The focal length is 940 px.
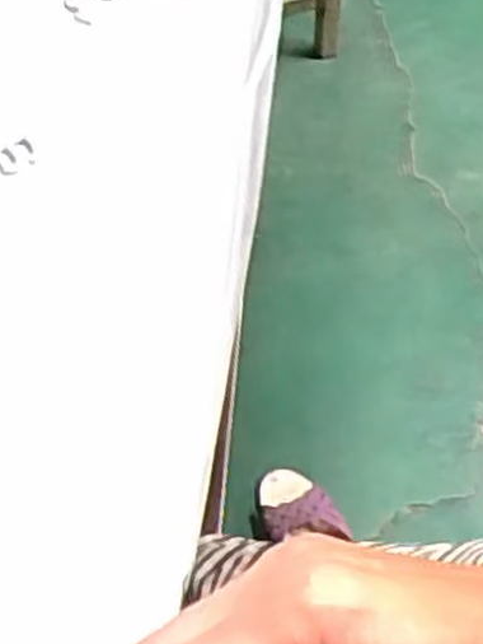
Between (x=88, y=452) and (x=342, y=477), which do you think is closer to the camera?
(x=88, y=452)

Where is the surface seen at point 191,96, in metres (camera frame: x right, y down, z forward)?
(-0.024, -0.105, 0.442)

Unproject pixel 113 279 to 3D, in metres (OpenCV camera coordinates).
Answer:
(-0.052, -0.017, 0.385)

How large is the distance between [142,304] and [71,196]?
0.190ft

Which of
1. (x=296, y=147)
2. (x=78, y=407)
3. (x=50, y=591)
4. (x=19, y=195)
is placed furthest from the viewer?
(x=296, y=147)

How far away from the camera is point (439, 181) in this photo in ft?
4.639

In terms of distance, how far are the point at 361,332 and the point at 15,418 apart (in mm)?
959

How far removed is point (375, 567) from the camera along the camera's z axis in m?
0.217

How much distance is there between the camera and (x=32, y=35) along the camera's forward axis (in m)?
0.436

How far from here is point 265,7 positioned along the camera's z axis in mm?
492

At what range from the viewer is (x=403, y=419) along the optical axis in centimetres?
122.3

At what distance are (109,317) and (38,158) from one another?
3.15 inches

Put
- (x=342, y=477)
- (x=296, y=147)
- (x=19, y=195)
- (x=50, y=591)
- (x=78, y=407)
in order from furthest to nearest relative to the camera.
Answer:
1. (x=296, y=147)
2. (x=342, y=477)
3. (x=19, y=195)
4. (x=78, y=407)
5. (x=50, y=591)

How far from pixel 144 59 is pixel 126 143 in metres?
0.046

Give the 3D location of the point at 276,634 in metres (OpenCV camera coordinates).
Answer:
(0.008, 0.069, 0.203)

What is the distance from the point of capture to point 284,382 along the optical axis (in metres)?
1.220

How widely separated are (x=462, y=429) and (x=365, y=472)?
148 millimetres

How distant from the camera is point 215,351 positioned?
381mm

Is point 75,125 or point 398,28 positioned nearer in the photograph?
point 75,125

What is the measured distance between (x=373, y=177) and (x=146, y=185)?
104.7 cm

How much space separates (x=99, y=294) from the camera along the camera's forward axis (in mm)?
379

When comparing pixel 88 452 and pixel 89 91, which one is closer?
pixel 88 452

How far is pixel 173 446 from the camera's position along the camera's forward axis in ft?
1.170
